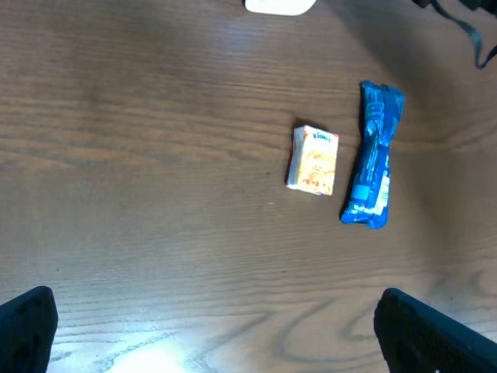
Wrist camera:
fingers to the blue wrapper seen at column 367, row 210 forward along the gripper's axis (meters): 0.300
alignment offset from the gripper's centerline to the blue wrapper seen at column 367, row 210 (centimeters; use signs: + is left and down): (-19.5, 14.3)
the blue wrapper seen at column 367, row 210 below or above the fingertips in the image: above
